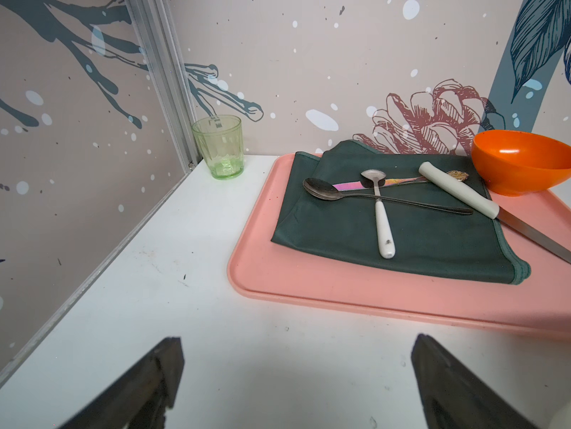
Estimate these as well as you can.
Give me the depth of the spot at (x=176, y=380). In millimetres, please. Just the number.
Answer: 95
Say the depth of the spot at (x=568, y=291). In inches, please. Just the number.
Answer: 8.1
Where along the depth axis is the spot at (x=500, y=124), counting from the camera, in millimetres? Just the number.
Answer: 403
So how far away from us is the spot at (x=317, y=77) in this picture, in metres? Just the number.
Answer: 0.402
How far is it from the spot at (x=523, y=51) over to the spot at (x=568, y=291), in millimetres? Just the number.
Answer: 354
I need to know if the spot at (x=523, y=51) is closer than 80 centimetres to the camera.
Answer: yep
